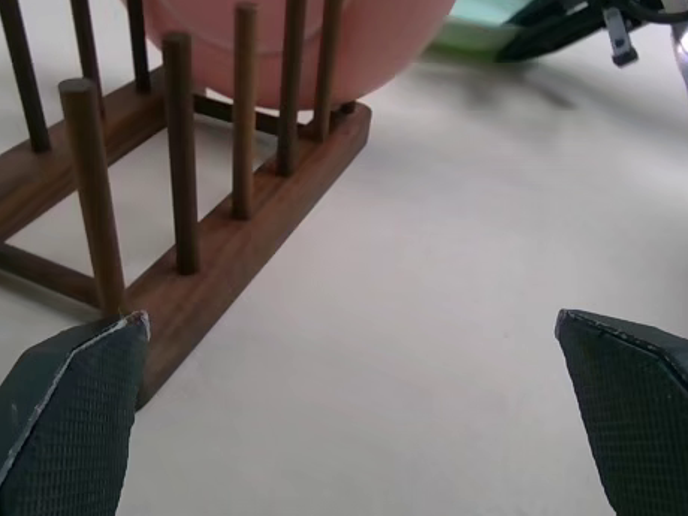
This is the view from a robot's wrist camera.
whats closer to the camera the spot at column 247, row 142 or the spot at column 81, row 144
spot at column 81, row 144
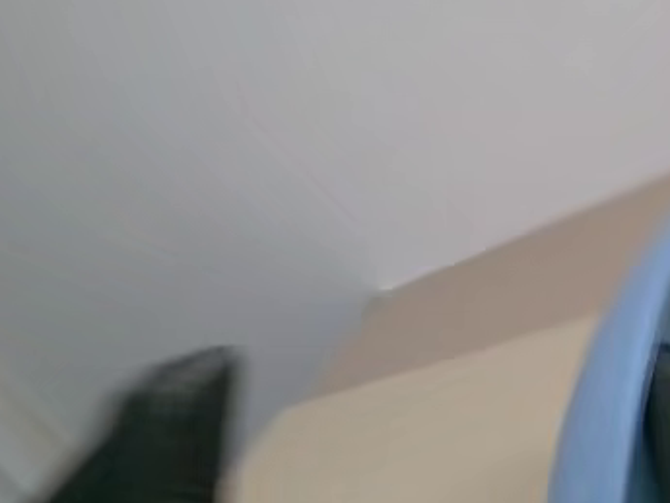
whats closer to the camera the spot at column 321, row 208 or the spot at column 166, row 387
spot at column 166, row 387
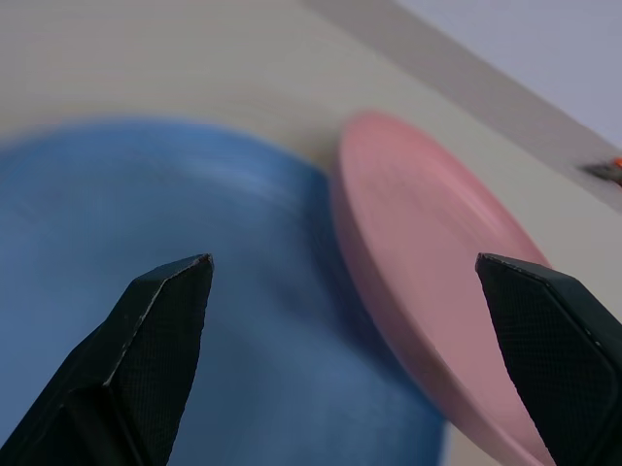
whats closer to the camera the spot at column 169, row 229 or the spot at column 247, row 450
spot at column 247, row 450
